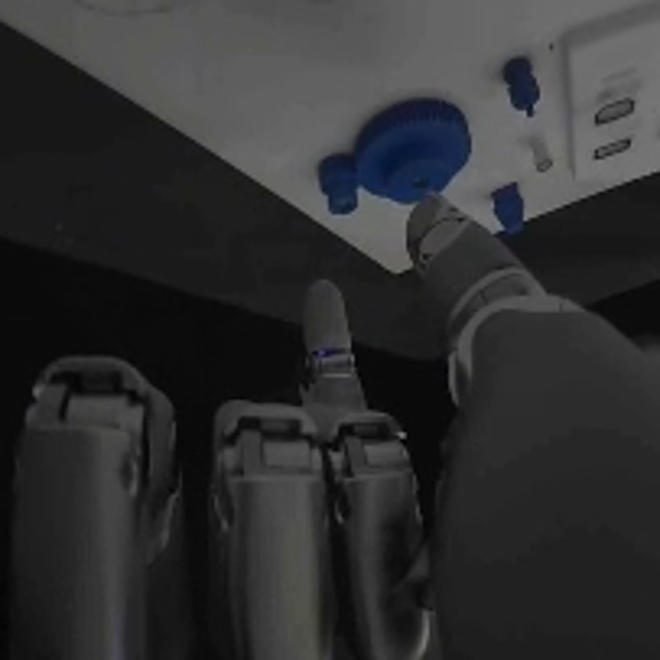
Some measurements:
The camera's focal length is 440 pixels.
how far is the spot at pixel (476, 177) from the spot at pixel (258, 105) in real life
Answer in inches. About 5.6 inches apart.
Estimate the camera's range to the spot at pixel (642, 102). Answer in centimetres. It's about 18.3 centimetres away.
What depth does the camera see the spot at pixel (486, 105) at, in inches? It's 7.8 inches away.
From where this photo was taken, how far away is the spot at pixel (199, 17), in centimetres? The camera is 13.7 centimetres from the spot at pixel (199, 17).
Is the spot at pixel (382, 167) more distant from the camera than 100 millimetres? Yes.
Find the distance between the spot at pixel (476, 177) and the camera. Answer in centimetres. Roughly 25.5 centimetres.
